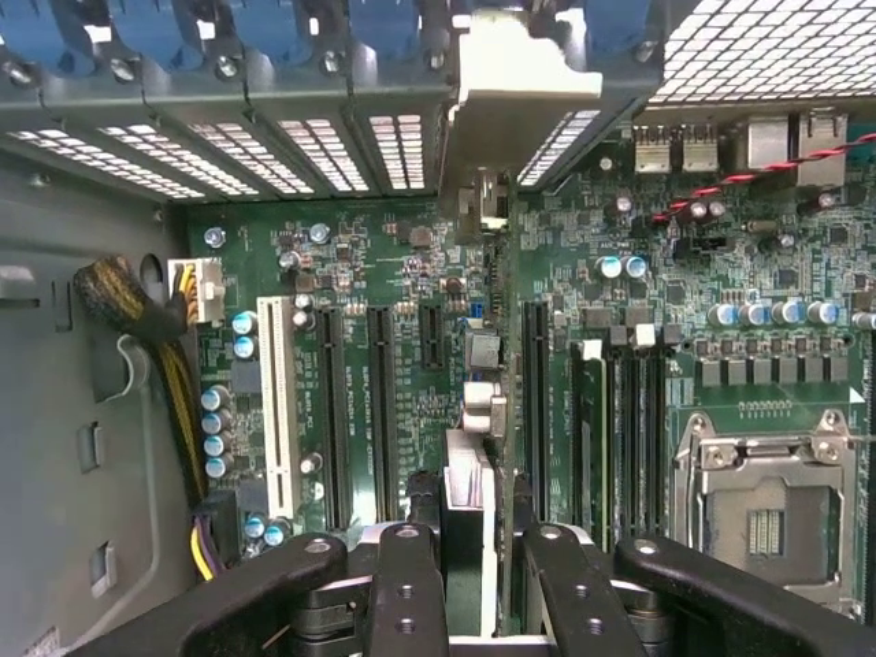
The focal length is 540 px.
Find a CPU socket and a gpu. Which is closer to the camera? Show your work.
CPU socket: pixel (775, 515), depth ≈ 22.0 cm
Gpu: pixel (477, 481), depth ≈ 12.7 cm
Comparison: 12.7 < 22.0
Closer to the camera: gpu
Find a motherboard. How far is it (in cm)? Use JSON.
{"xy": [396, 274], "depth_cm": 21.5}
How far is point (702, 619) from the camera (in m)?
0.09
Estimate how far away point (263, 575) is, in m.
0.09
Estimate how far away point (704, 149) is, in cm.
19.7
